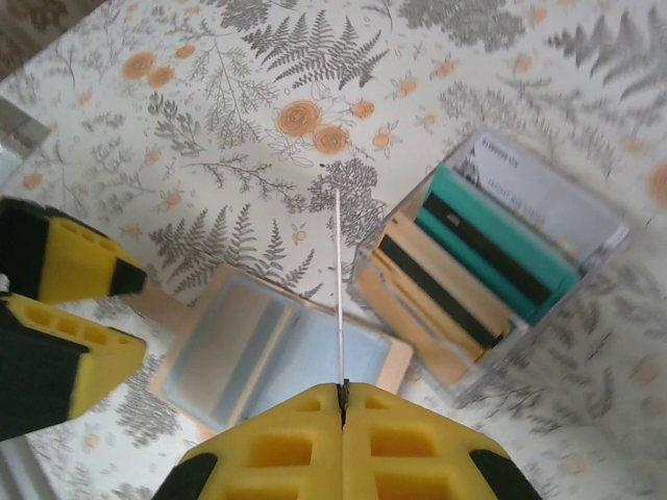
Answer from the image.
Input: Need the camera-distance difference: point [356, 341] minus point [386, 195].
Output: Approx. -0.049 m.
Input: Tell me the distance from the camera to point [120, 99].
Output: Approx. 0.421 m.
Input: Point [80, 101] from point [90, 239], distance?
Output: Approx. 0.270 m.
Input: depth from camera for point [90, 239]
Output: Approx. 0.249 m.
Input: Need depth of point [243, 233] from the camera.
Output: Approx. 0.321 m.
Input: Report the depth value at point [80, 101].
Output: Approx. 0.434 m.
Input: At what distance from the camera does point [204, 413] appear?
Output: Approx. 0.262 m.
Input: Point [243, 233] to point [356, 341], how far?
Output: Approx. 0.127 m.
